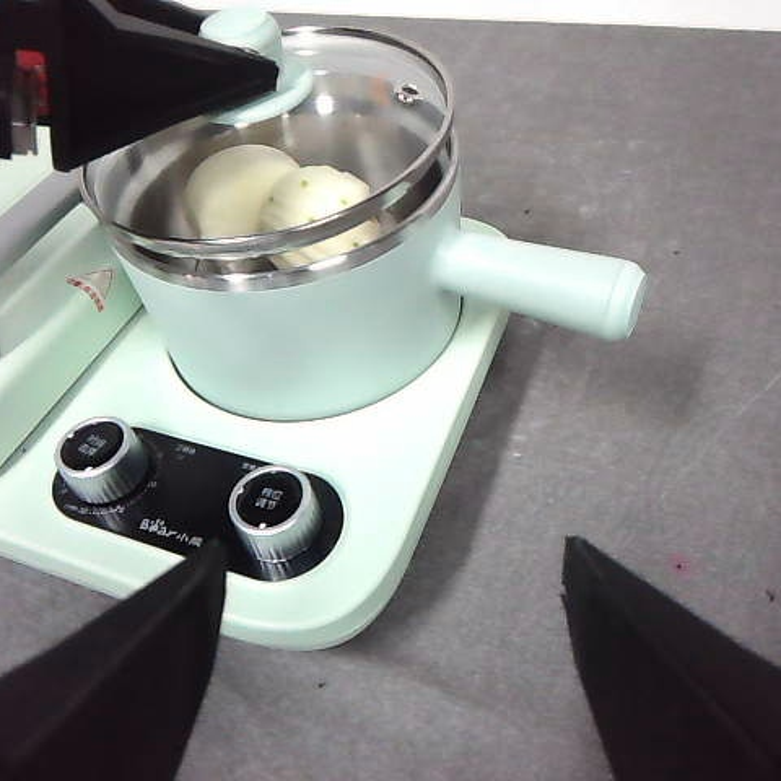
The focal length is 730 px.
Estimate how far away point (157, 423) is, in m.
0.343
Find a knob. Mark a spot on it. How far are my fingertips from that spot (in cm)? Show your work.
Where the fingertips would meet: pixel (396, 564), depth ≈ 12.3 cm
Knob: pixel (101, 456), depth ≈ 30.7 cm
Ahead = object depth - fingertip depth = 30.7 - 12.3 = 18.4 cm
Right of the fingertips ≈ -12.1 cm
Down from the fingertips ≈ -0.1 cm
Total distance = √(ahead² + right² + down²) = √(18.4² + (-12.1)² + (-0.1)²) = 22.0 cm
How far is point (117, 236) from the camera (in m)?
0.291
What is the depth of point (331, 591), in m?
0.277
